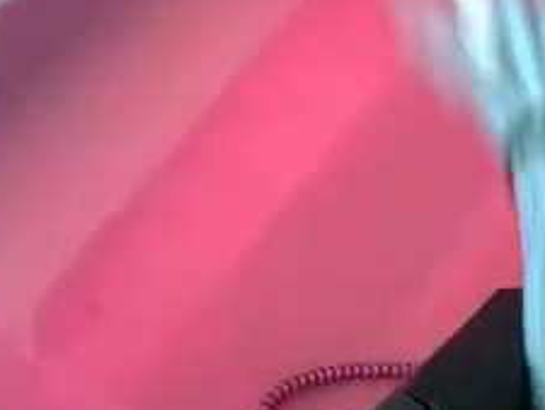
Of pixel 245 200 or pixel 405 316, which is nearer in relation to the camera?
pixel 405 316

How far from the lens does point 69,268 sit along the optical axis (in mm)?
243

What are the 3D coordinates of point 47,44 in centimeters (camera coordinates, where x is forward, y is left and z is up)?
(22.3, 5.6, 4.1)

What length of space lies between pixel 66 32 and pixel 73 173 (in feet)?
0.14

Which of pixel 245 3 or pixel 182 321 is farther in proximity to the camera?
pixel 245 3

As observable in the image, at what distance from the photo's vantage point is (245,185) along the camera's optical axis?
24.0cm

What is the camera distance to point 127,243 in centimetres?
24.2

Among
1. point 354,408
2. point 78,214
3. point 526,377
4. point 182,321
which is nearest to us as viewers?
point 526,377

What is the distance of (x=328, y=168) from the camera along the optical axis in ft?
0.77

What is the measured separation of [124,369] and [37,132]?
0.222ft

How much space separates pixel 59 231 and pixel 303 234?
0.228ft

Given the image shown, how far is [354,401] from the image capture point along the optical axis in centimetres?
19.9

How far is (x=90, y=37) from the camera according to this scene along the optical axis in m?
0.23

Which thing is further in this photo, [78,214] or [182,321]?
[78,214]

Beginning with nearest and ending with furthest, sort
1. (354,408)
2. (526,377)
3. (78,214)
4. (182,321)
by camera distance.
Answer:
(526,377), (354,408), (182,321), (78,214)

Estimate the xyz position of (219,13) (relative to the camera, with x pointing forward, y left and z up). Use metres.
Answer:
(0.257, 0.015, 0.060)

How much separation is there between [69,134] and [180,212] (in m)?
0.04

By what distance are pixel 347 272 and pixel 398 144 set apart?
0.04m

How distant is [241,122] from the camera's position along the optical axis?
0.25m

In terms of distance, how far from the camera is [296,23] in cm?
26.4

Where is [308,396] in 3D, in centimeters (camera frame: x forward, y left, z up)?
(20.3, -1.0, -4.8)

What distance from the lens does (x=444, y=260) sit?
209 mm

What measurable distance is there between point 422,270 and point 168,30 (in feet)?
0.35
